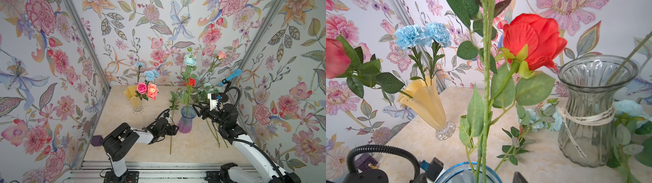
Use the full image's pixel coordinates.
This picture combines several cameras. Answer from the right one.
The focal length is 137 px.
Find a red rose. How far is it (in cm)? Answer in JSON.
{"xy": [532, 40], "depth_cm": 15.9}
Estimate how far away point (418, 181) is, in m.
0.087
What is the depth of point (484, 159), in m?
0.158
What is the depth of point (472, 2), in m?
0.161
